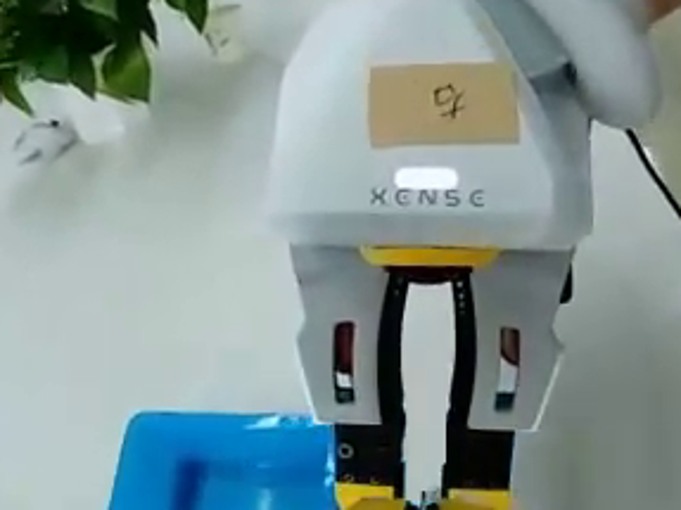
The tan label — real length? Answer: 1.0 inches
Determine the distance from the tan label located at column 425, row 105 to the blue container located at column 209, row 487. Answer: 10.2 inches
